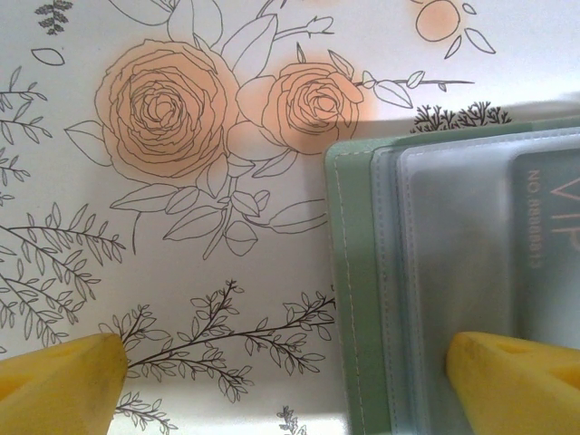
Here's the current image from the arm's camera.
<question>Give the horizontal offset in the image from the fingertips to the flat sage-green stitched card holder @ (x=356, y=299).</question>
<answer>right: 0.015 meters</answer>
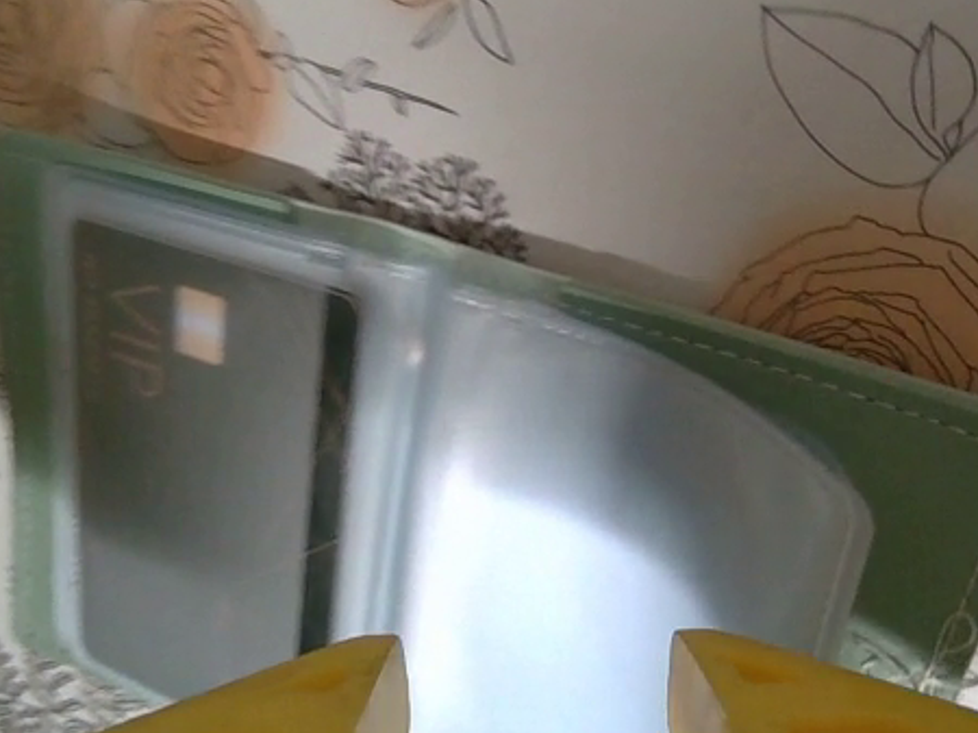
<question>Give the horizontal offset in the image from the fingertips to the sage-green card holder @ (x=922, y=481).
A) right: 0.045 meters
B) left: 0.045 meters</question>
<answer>A) right: 0.045 meters</answer>
